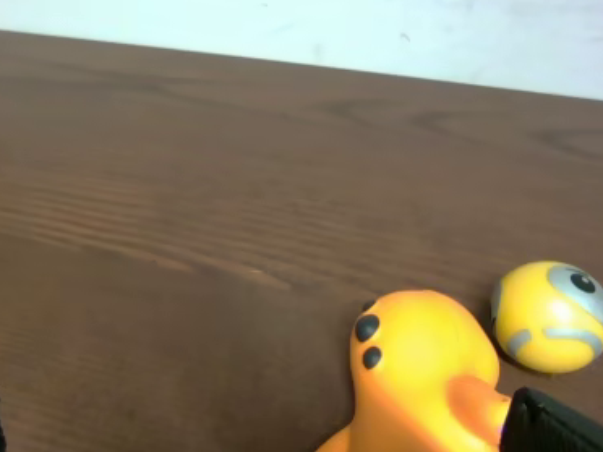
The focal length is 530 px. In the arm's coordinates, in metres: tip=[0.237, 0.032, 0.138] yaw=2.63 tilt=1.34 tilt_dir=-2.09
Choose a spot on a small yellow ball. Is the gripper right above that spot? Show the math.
Small yellow ball: at (555, 318)
Going straight down, the gripper lands: below the image
Gap right in the image ≈ 0.156 m
Gap up in the image ≈ 0.117 m
Image right, in the arm's axes = (cos(yaw), sin(yaw)) = (cos(2.63), sin(2.63)) = (-0.872, 0.490)
Image up, in the arm's axes = (-sin(yaw), cos(yaw)) = (-0.490, -0.872)
Move = gap right × image right + gap up × image up = 0.156 × (-0.872, 0.490) + 0.117 × (-0.490, -0.872) = (-0.193, -0.026) m
New position = tip + move = (0.237, 0.032) + (-0.193, -0.026) = (0.044, 0.006) m
Length of the move = √((-0.193)² + (-0.026)²) = 0.195 m
Lined up (within 0.02 m)? 0.195 ≥ 0.02, so no
